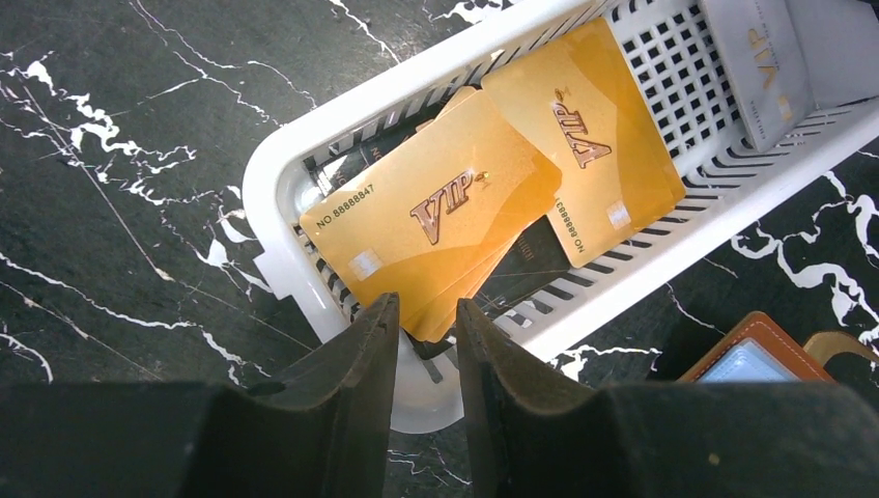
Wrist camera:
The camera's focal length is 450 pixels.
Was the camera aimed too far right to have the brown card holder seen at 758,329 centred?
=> no
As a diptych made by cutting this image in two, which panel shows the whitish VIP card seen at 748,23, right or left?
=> right
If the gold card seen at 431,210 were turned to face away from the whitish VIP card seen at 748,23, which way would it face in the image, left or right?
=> left
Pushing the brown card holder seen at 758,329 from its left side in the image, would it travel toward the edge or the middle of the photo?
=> the edge
